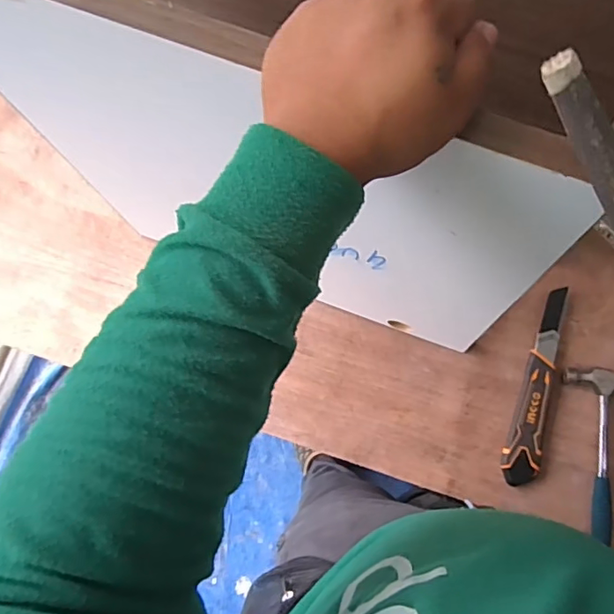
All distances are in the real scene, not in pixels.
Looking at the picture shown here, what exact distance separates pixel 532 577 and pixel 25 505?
0.774 feet

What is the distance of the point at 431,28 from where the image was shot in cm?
23.1

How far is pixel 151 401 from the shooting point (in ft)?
0.756

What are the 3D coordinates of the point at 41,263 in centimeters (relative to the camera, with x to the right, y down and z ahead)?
(-34.8, -5.6, 76.3)

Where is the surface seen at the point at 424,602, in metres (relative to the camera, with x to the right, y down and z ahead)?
(0.058, 0.147, 0.256)

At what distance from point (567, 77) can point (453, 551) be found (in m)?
0.256

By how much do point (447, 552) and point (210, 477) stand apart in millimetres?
149

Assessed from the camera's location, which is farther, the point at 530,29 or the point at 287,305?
the point at 530,29

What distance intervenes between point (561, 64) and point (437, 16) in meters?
0.059

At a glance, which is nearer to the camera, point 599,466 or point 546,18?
point 546,18

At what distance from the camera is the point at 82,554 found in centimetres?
21.8

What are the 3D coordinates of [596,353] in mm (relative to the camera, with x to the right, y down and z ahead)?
(372, 61, 642)

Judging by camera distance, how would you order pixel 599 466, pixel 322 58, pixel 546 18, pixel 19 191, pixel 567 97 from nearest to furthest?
pixel 567 97 < pixel 322 58 < pixel 546 18 < pixel 599 466 < pixel 19 191

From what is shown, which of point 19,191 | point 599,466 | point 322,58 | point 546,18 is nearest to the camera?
point 322,58

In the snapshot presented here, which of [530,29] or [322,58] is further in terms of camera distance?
[530,29]

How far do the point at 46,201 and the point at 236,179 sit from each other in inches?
24.57

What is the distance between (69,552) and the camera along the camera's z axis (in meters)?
0.217

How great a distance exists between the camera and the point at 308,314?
2.362ft

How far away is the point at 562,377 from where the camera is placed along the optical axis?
2.099 feet

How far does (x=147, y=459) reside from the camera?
0.228 meters

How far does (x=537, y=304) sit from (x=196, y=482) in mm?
551

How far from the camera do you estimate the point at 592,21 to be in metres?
0.391

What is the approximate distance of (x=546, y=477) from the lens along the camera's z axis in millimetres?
636
